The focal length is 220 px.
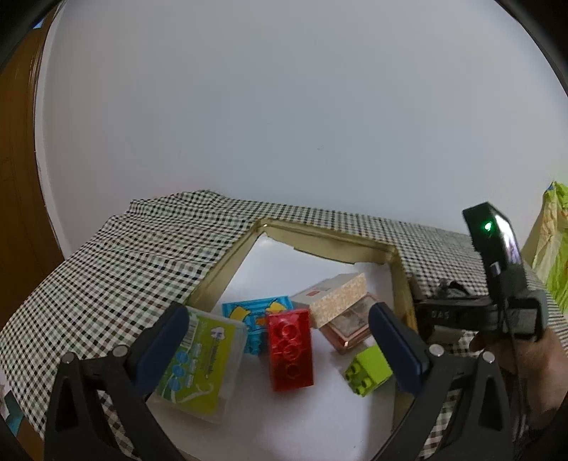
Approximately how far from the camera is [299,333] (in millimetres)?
139

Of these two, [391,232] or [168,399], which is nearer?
[168,399]

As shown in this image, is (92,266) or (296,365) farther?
(92,266)

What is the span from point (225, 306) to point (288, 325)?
0.058m

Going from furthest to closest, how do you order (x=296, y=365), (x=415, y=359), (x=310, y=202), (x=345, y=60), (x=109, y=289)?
1. (x=310, y=202)
2. (x=345, y=60)
3. (x=109, y=289)
4. (x=296, y=365)
5. (x=415, y=359)

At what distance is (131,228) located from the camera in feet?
1.109

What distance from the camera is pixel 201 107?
1.226ft

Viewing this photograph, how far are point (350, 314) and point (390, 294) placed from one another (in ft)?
0.222

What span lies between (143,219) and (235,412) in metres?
0.386

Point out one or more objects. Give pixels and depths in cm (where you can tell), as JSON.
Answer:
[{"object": "green label", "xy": [198, 362], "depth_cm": 11.1}, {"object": "beige speckled box", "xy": [333, 298], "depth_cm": 17.3}, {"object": "lime bag", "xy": [553, 249]}, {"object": "blue patterned box", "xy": [256, 316], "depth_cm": 16.4}, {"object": "gold tin", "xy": [227, 262], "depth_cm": 21.9}, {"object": "pinkish case", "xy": [350, 326], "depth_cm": 17.1}]

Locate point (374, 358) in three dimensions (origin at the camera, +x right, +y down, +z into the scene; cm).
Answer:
(6.8, 8.3, 12.8)

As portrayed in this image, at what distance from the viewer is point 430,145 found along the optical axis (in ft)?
1.105

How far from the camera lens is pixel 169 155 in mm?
444

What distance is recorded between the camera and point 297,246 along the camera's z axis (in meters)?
0.284

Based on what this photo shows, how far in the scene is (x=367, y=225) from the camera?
1.298 feet

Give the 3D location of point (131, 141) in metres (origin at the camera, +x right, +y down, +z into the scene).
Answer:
(-0.384, -0.261, 0.428)

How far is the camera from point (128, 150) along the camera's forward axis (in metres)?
0.443

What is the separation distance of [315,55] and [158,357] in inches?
18.09
